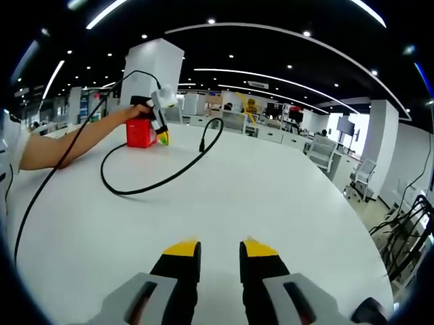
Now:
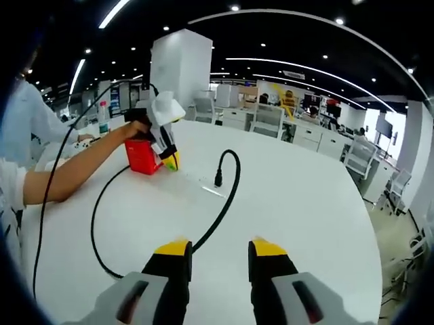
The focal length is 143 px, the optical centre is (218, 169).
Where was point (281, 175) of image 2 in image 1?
[247, 150]
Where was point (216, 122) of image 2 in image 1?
hidden
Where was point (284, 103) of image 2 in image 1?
[247, 110]
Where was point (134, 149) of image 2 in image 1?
[135, 126]
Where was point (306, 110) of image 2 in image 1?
[269, 117]
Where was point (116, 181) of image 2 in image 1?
[114, 153]
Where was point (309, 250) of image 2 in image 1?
[277, 182]
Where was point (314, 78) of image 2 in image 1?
[277, 87]
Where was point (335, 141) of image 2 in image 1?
[296, 140]
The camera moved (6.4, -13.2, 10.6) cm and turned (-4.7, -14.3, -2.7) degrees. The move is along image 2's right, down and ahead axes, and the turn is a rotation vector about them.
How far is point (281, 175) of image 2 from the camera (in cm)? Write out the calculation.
In image 1: (247, 150)
Lens distortion: too large to triangulate
Depth by eye ≈ 42.1 cm
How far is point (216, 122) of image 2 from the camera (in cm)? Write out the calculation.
In image 1: hidden, so can't triangulate
Depth by eye ≈ 244.8 cm
